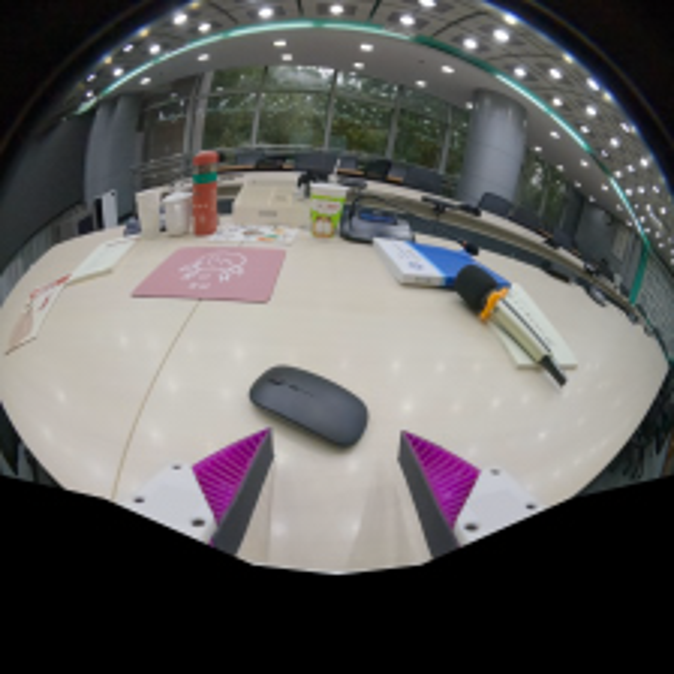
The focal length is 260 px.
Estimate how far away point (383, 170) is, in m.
2.544
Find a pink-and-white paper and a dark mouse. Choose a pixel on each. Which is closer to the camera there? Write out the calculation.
Pink-and-white paper: at (239, 275), depth ~ 42.4 cm
Dark mouse: at (314, 404), depth ~ 22.1 cm
Compare the depths: 22.1 < 42.4
Closer: dark mouse
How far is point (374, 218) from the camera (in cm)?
66.2
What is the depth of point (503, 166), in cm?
267.6
